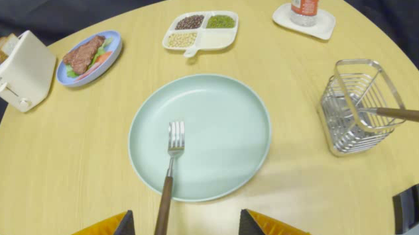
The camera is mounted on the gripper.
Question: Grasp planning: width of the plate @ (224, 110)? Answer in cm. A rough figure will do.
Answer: roughly 20 centimetres

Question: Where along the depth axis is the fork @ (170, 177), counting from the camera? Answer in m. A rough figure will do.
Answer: I'd say 0.25 metres.

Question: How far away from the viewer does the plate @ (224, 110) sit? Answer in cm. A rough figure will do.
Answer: About 32 centimetres.

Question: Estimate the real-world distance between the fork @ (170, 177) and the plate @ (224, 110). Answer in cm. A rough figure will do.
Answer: Estimated: 14 centimetres.

